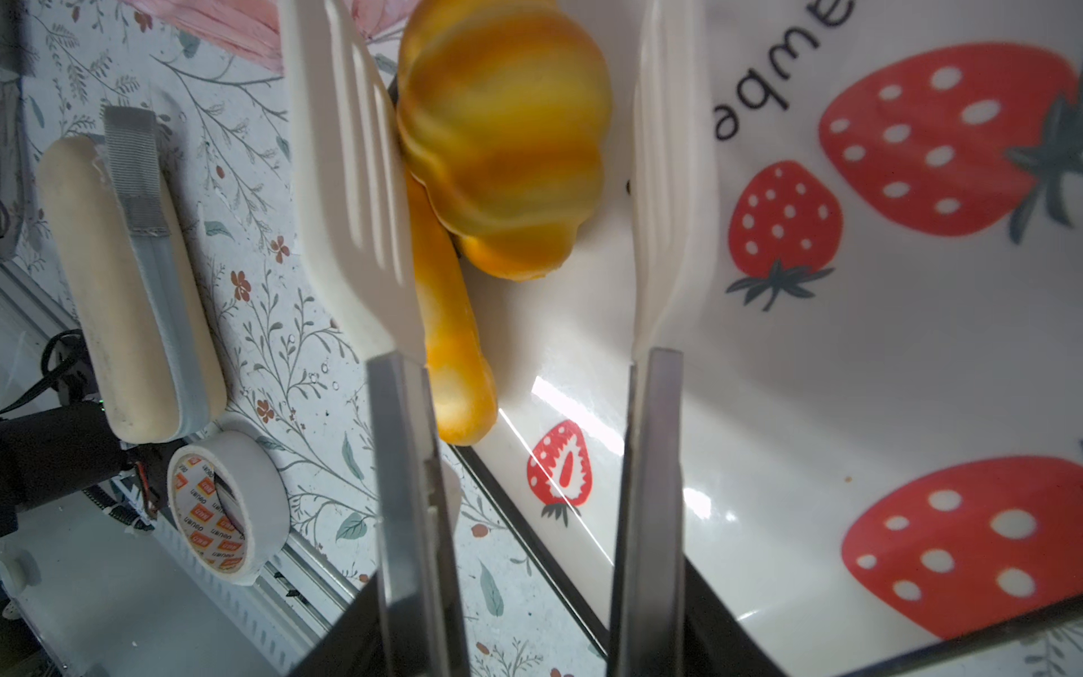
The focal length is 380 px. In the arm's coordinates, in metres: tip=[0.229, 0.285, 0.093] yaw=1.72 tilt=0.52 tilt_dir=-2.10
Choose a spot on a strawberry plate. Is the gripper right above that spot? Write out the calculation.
Strawberry plate: at (881, 426)
Going straight down, the gripper lands at: (602, 432)
Offset right in the image ≈ 0.091 m
Offset up in the image ≈ 0.016 m
Image right, in the arm's axes = (cos(yaw), sin(yaw)) = (cos(1.72), sin(1.72)) = (-0.149, 0.989)
Image up, in the arm's axes = (-sin(yaw), cos(yaw)) = (-0.989, -0.149)
Move = offset right · image right + offset up · image up = 0.091 · (-0.149, 0.989) + 0.016 · (-0.989, -0.149) = (-0.029, 0.088) m
New position = tip + move = (0.229, 0.285) + (-0.029, 0.088) = (0.200, 0.373) m
Length of the move = √((-0.029)² + 0.088²) = 0.093 m
Lined up (within 0.02 m)? 0.093 ≥ 0.02, so no
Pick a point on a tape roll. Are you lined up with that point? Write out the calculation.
Tape roll: at (220, 459)
Going straight down, the gripper lands at: (602, 432)
Offset right in the image ≈ -0.240 m
Offset up in the image ≈ -0.049 m
Image right, in the arm's axes = (cos(yaw), sin(yaw)) = (cos(1.72), sin(1.72)) = (-0.149, 0.989)
Image up, in the arm's axes = (-sin(yaw), cos(yaw)) = (-0.989, -0.149)
Move = offset right · image right + offset up · image up = -0.240 · (-0.149, 0.989) + (-0.049) · (-0.989, -0.149) = (0.084, -0.230) m
New position = tip + move = (0.229, 0.285) + (0.084, -0.230) = (0.313, 0.055) m
Length of the move = √(0.084² + (-0.230)²) = 0.245 m
Lined up (within 0.02 m)? 0.245 ≥ 0.02, so no
